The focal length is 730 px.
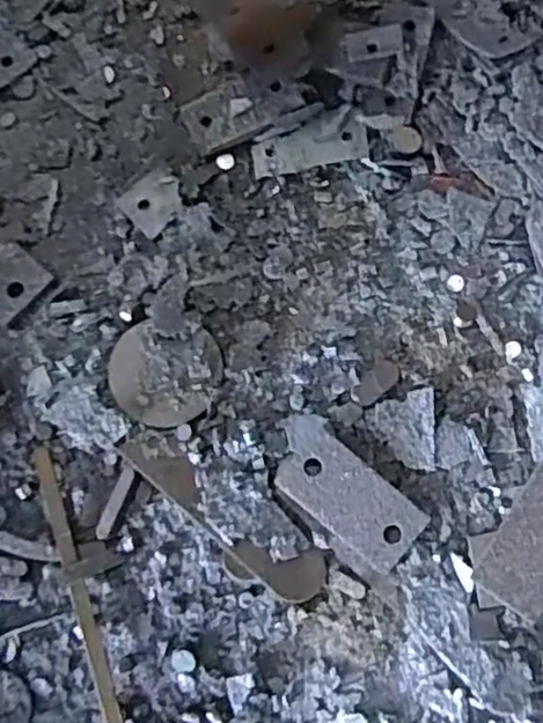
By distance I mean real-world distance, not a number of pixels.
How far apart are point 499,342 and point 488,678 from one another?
0.228 m

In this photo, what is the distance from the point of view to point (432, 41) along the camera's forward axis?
1.799 ft

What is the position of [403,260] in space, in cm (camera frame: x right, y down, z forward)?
(10.1, -7.6, 53.6)

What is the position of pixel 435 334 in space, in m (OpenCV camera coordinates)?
(0.123, -0.020, 0.526)

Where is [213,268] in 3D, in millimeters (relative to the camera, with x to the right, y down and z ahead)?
(-38, -70, 555)

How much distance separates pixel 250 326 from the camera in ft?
1.810

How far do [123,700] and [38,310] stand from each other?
277mm

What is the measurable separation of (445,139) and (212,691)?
426 millimetres

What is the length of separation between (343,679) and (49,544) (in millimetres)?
221

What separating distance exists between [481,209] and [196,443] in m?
0.268

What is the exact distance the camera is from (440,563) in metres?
0.498

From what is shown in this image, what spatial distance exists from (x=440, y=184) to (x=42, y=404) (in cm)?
33.2

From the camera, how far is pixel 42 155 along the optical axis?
0.592 meters

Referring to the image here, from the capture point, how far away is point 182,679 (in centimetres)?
52.1

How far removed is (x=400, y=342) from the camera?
53.0 cm

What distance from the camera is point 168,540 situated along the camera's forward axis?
538 mm

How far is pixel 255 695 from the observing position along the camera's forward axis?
1.674 feet

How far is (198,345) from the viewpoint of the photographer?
0.547 meters
